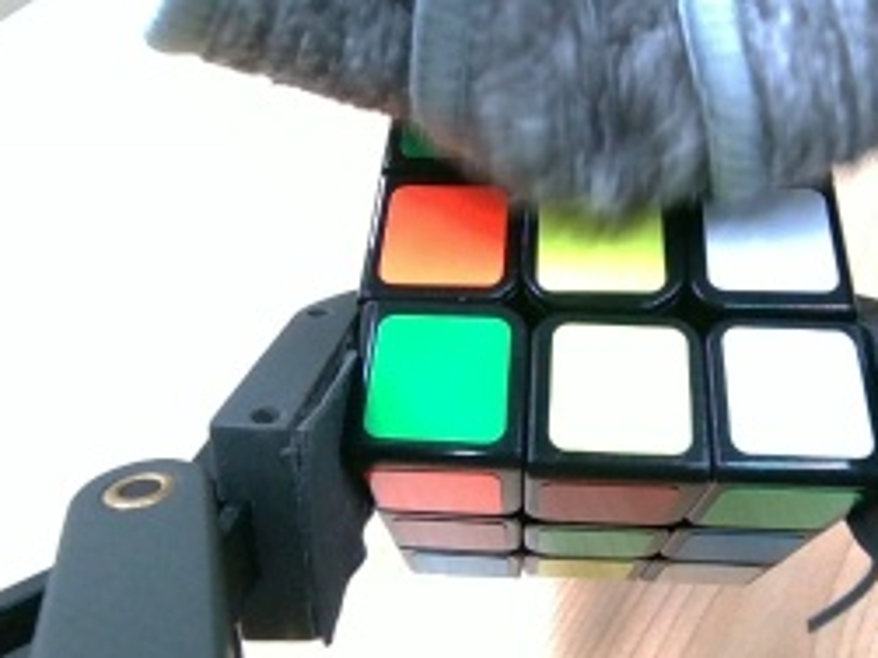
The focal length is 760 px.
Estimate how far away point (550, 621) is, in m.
0.165
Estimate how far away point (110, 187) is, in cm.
31.2
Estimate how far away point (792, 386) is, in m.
0.073
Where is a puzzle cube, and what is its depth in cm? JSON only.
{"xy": [617, 386], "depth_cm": 7.3}
